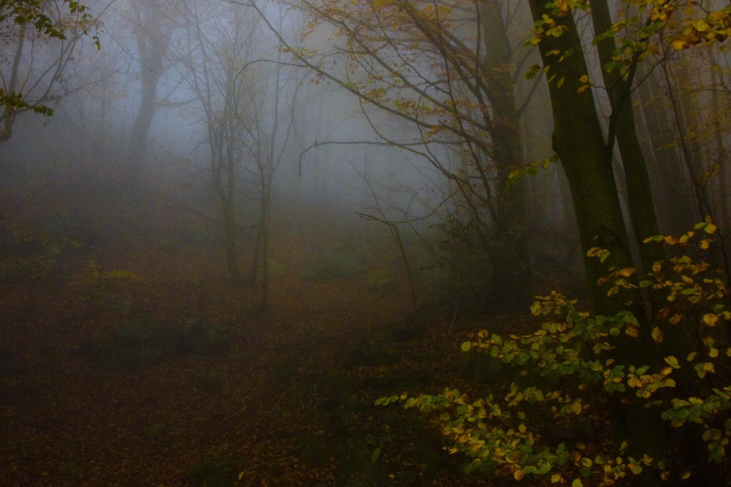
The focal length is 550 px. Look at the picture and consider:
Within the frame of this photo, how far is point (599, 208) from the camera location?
170 inches

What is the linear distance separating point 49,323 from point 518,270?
10.3 meters

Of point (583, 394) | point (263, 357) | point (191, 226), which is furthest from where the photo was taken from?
point (191, 226)

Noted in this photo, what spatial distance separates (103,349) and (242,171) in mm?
7554

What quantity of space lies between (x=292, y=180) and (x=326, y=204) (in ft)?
10.0

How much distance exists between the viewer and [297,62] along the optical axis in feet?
62.4

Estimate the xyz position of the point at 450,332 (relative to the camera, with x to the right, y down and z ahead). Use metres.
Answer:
(1.36, 1.47, 9.29)

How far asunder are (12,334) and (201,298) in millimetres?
4615

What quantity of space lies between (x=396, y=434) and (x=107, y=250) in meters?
13.0

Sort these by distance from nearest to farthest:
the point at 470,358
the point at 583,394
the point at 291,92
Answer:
1. the point at 583,394
2. the point at 470,358
3. the point at 291,92

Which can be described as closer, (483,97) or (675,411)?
(675,411)

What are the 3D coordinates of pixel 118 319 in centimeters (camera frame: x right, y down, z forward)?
(-592, 183, 1267)

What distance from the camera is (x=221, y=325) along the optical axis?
12.8 meters

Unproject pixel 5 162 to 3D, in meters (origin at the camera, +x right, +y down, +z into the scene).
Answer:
(-13.48, -3.04, 19.39)

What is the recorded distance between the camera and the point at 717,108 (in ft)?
36.5

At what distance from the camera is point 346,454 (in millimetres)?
6547

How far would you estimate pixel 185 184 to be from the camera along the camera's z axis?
69.0ft

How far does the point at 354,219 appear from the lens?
24018 millimetres

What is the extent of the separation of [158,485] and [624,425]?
18.4 feet

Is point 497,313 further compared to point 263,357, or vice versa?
point 263,357

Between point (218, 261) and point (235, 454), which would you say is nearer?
point (235, 454)

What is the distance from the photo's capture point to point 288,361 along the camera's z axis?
1083cm

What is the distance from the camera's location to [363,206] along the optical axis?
968 inches
